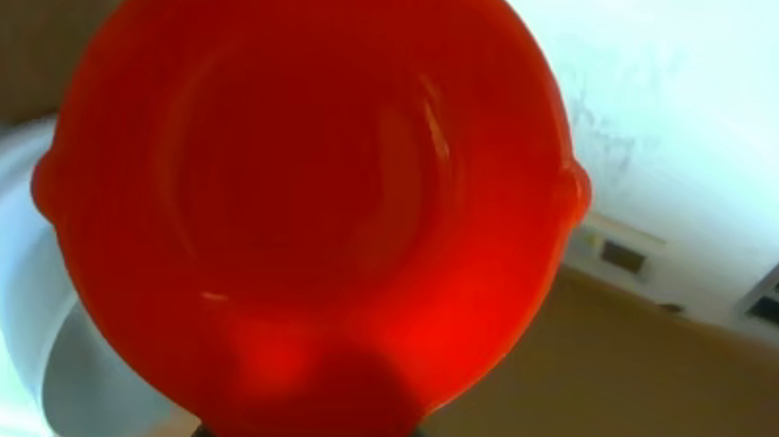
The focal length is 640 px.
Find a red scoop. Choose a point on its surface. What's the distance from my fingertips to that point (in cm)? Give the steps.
Where the fingertips would meet: at (317, 430), depth ~ 9.5 cm
Red scoop: at (311, 184), depth ~ 7.8 cm
Forward = object depth - fingertip depth = 7.8 - 9.5 = -1.7 cm
Right of the fingertips ~ -0.1 cm
Down from the fingertips ~ -3.6 cm
Total distance = sqrt(forward**2 + right**2 + down**2) = sqrt((-1.7)**2 + (-0.1)**2 + (-3.6)**2) = 4.0 cm
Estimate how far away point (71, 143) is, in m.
0.073
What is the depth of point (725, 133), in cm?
55.3
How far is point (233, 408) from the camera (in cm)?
7.6
